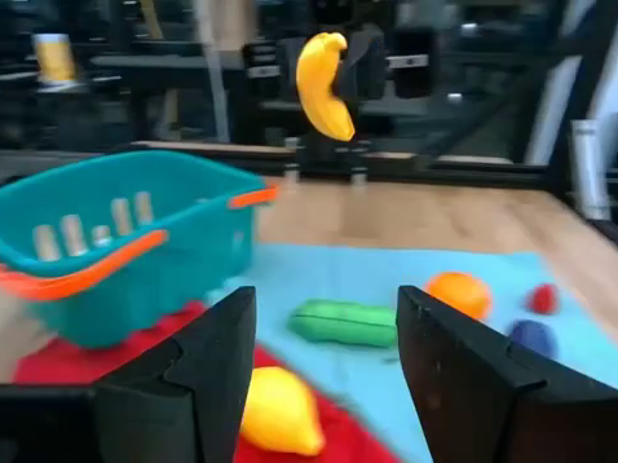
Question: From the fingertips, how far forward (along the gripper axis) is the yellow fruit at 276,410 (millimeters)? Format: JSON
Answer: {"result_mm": 88}

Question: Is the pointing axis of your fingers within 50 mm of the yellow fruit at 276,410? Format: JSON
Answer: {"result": false}

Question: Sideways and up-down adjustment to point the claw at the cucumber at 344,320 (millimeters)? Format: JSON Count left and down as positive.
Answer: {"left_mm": -31, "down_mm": 114}

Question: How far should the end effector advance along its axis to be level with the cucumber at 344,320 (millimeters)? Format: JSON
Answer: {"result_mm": 181}

